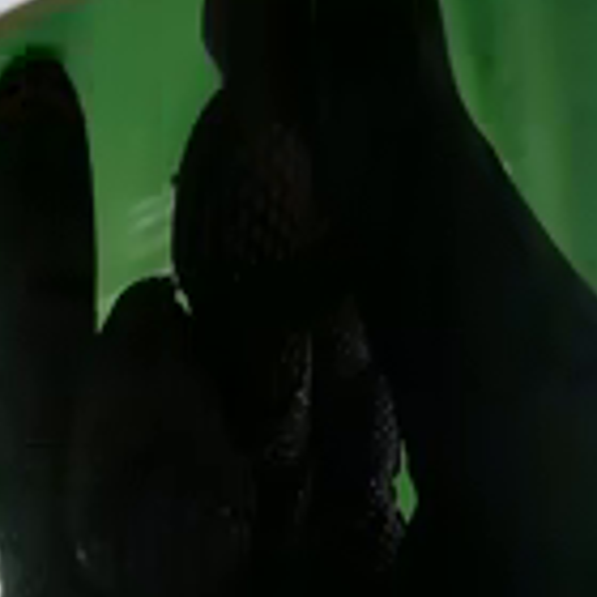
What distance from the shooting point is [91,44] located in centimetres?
44.6

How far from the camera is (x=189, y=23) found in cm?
47.1

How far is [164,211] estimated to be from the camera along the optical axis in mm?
511

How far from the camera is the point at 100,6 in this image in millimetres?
438

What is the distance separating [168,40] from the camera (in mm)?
468

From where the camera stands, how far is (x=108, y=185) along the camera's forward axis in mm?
486

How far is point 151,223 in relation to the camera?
1.672 ft

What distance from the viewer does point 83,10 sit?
17.07 inches

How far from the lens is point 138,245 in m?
0.51
